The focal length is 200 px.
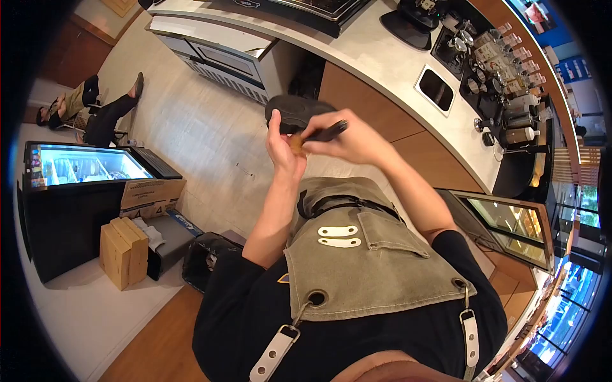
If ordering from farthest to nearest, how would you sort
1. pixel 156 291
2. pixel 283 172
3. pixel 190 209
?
pixel 190 209
pixel 156 291
pixel 283 172

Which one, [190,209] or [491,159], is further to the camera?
[190,209]

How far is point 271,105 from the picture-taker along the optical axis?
0.415m

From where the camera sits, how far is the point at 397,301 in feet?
0.570

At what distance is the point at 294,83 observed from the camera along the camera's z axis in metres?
1.151

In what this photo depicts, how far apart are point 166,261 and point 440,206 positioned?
4.256 feet

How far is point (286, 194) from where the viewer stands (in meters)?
0.387

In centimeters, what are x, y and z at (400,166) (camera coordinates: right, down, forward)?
(14.6, -4.4, 30.6)

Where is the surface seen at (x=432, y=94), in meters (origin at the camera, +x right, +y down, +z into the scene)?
(0.438, -0.364, 0.558)

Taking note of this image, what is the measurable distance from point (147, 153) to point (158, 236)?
918 millimetres

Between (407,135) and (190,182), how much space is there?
1.594 metres

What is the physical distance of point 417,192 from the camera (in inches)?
12.39

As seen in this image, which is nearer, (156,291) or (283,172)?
(283,172)

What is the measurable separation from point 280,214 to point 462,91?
83.1cm

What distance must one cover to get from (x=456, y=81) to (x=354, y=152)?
27.84 inches

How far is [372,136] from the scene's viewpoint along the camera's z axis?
298 millimetres

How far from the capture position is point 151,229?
0.870 metres

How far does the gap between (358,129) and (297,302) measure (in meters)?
0.260

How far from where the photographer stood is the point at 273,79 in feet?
2.972

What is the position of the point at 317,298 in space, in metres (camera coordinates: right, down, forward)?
(0.004, 0.119, 0.196)

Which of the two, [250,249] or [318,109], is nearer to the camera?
[250,249]

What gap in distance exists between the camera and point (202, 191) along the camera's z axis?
1.418 m

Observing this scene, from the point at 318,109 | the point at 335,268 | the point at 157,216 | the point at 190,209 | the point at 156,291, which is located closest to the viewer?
the point at 335,268
